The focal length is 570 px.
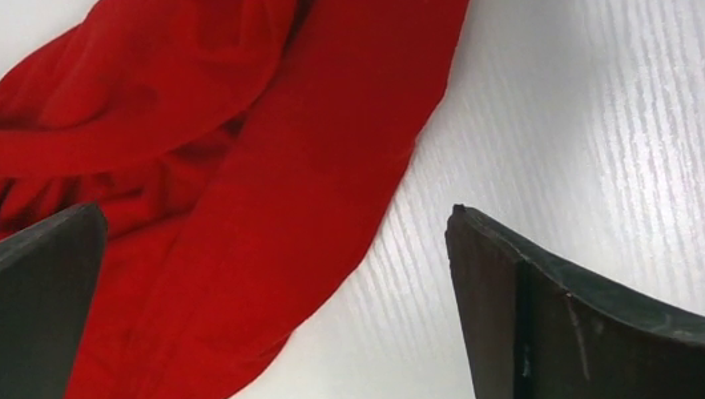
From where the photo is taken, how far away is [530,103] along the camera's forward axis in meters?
0.195

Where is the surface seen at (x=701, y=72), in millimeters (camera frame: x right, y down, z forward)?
(104, -38, 179)

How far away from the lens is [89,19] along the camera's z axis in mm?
213

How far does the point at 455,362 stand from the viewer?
0.234m

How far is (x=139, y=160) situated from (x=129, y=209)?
2.5 centimetres

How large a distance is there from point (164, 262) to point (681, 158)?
195 mm

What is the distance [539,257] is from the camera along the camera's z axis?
0.108 meters

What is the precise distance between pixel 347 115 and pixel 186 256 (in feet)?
0.303

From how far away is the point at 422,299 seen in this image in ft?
0.753

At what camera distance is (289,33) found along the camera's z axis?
198mm

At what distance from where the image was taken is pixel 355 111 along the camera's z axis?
0.203 metres

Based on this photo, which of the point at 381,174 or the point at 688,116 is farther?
the point at 381,174

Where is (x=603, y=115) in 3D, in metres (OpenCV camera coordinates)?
(0.080, -0.027, 0.190)

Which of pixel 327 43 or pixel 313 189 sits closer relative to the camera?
pixel 327 43

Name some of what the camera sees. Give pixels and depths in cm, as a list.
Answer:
- red cloth [265, 127]: 21.2 cm

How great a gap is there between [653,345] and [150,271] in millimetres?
216

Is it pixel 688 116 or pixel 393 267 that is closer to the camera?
pixel 688 116

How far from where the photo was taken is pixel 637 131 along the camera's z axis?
0.189 meters
